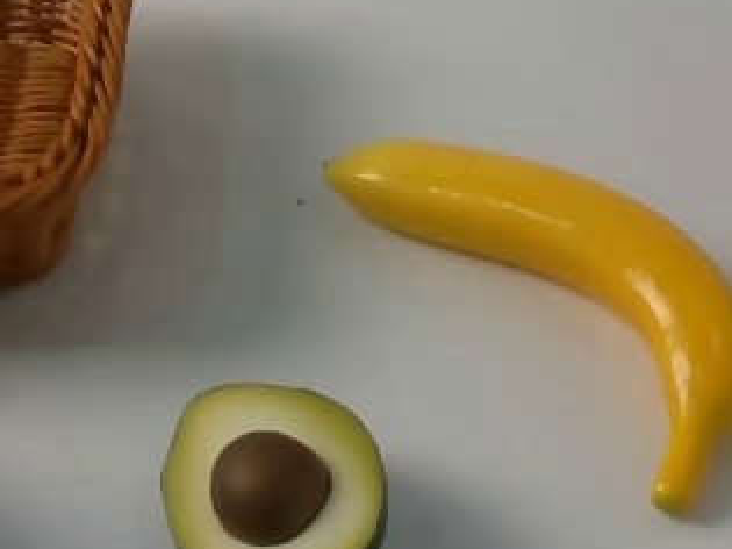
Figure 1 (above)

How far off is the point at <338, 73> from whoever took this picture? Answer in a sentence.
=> The point at <338, 73> sits 24.1 in from the camera.
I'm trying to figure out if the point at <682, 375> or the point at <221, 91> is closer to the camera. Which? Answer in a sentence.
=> Between the point at <682, 375> and the point at <221, 91>, the lens is nearest to the point at <682, 375>.
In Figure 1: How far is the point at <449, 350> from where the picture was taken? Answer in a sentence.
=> The estimated depth of the point at <449, 350> from the camera is 19.5 in.
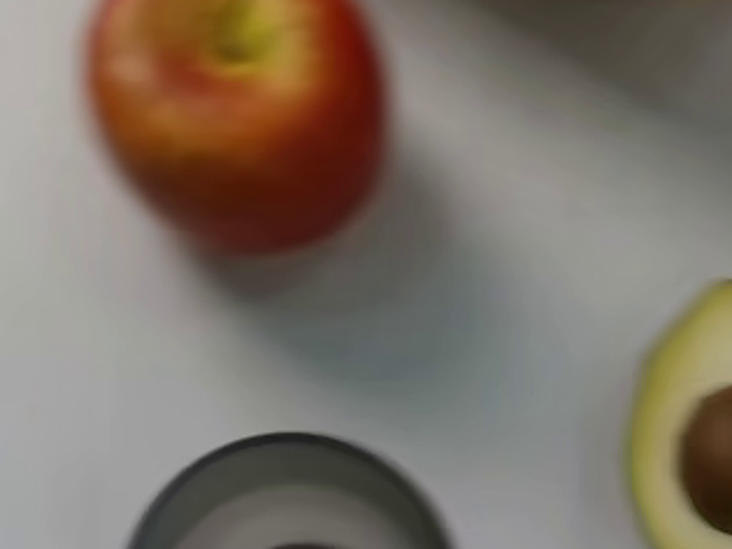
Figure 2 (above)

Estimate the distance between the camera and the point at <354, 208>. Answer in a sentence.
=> The point at <354, 208> is at a depth of 14.5 in.
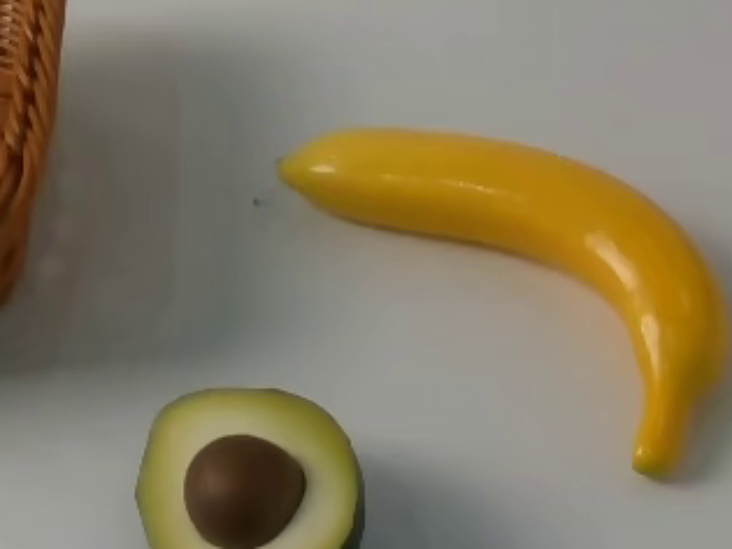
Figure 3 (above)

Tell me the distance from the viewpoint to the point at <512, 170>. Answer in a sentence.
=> Judging by eye, the point at <512, 170> is 20.0 in from the camera.
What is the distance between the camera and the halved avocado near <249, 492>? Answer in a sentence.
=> From where the picture was taken, the halved avocado near <249, 492> is about 15.6 in away.
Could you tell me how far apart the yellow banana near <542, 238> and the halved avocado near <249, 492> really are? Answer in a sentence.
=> The distance of the yellow banana near <542, 238> from the halved avocado near <249, 492> is about 6.3 in.
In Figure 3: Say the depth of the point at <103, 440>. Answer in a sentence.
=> The camera's distance to the point at <103, 440> comes out to 18.7 in.
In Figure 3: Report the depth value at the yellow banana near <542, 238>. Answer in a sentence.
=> Along the camera's viewing axis, the yellow banana near <542, 238> is 19.7 in out.
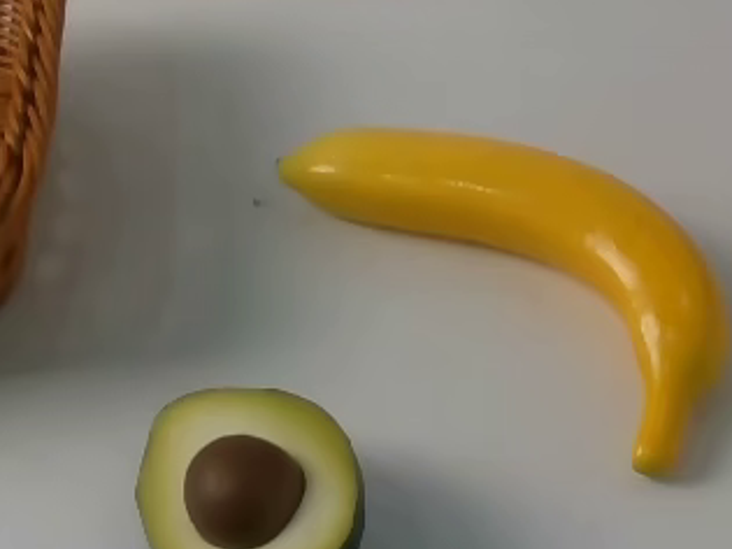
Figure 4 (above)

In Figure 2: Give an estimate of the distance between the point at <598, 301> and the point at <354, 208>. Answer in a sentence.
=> The distance of the point at <598, 301> from the point at <354, 208> is about 3.5 in.
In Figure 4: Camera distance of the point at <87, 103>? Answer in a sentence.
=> The point at <87, 103> has a depth from the camera of 23.7 in.
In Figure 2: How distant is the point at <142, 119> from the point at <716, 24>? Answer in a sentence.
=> The distance of the point at <716, 24> from the point at <142, 119> is about 7.8 in.
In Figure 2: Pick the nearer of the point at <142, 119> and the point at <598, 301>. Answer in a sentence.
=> Between the point at <142, 119> and the point at <598, 301>, the lens is nearest to the point at <142, 119>.
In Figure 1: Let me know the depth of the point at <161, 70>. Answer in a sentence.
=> The point at <161, 70> sits 24.1 in from the camera.
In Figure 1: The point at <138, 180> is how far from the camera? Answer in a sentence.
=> The depth of the point at <138, 180> is 22.0 in.
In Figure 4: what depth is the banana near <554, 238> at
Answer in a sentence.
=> Relative to the camera, the banana near <554, 238> sits at a depth of 19.5 in.
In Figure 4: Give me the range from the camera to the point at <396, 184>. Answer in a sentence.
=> The z-distance from the camera to the point at <396, 184> is 20.4 in.
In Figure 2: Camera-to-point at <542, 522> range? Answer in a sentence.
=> From where the picture was taken, the point at <542, 522> is about 15.5 in away.
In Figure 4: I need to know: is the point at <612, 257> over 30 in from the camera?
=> no
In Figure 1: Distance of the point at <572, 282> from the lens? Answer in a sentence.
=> Along the camera's viewing axis, the point at <572, 282> is 20.0 in out.
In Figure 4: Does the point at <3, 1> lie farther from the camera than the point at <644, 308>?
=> yes
